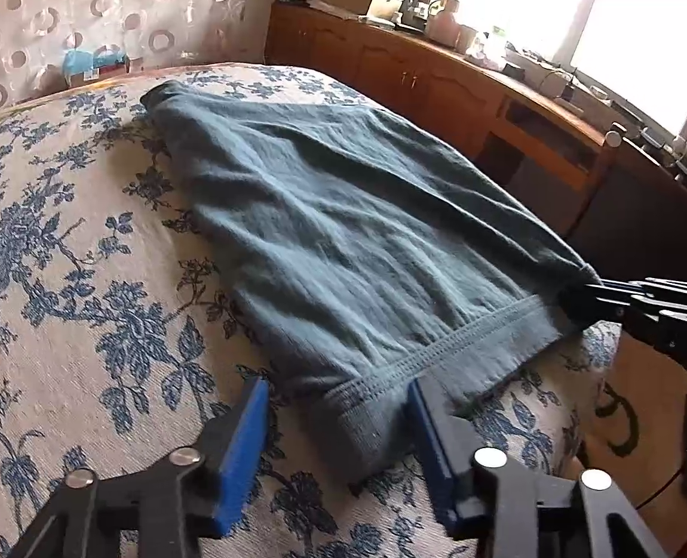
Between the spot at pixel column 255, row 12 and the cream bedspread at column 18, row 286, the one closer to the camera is the cream bedspread at column 18, row 286.
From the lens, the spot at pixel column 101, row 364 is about 0.116 m away.
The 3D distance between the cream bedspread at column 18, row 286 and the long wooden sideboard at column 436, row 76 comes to 1.413 m.
